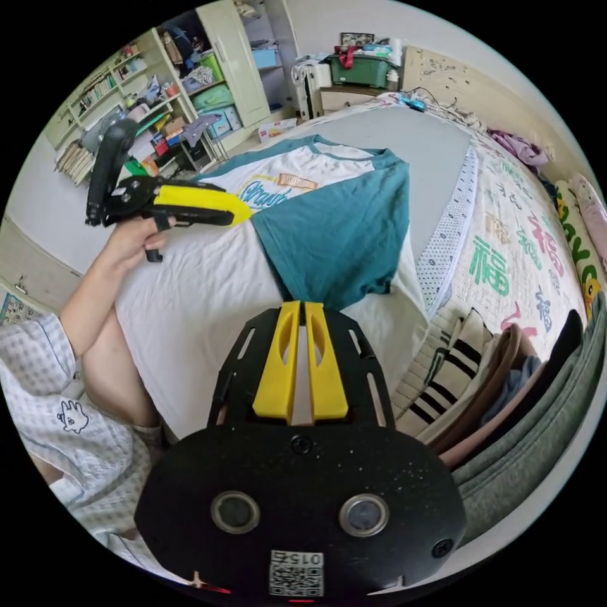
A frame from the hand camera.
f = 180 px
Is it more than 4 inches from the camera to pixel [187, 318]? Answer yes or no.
Yes
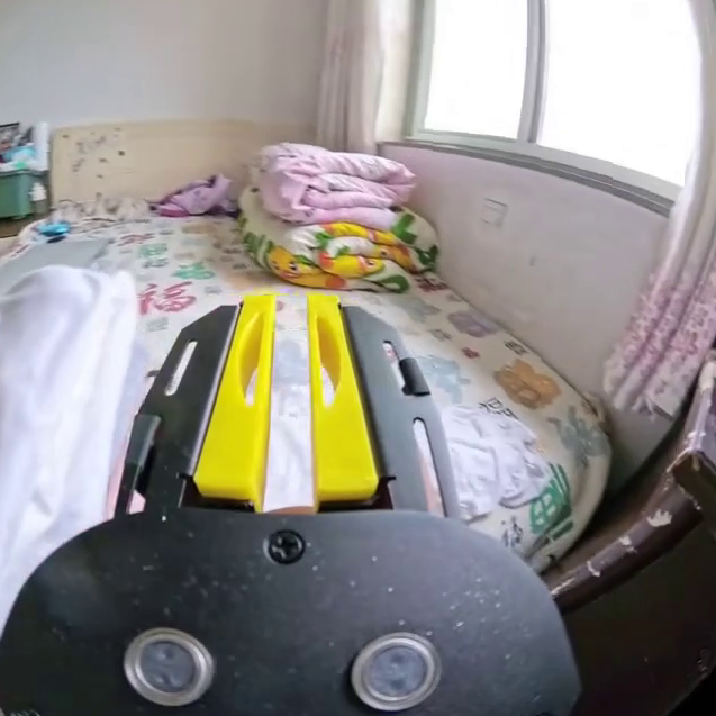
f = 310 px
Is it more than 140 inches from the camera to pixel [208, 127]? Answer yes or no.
No
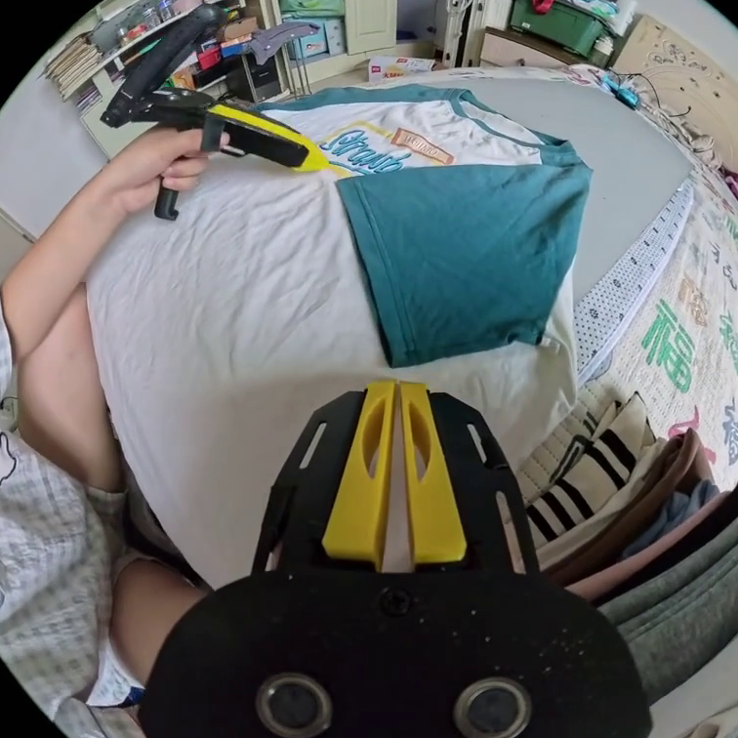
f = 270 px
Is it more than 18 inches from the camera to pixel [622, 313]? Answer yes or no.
No
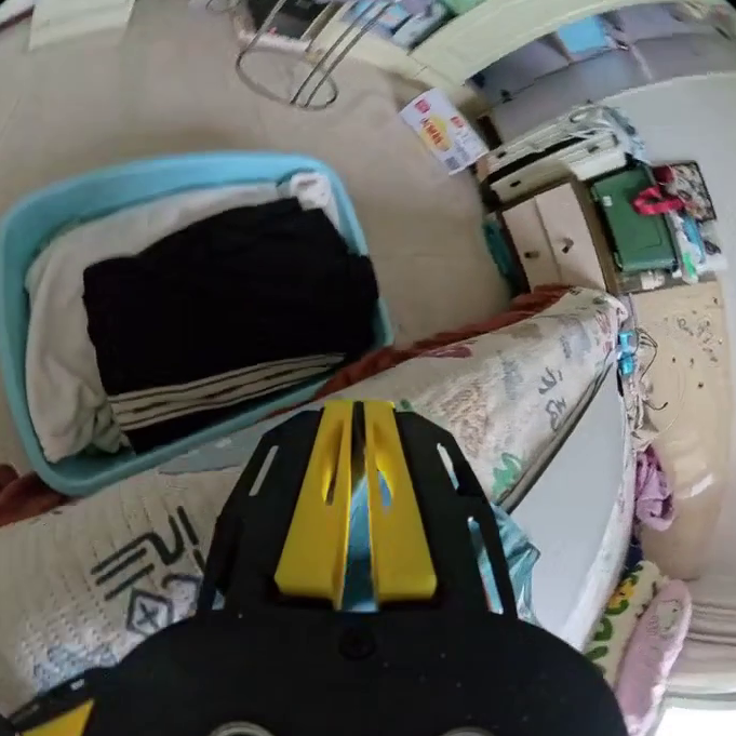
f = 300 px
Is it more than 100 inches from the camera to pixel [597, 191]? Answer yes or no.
No
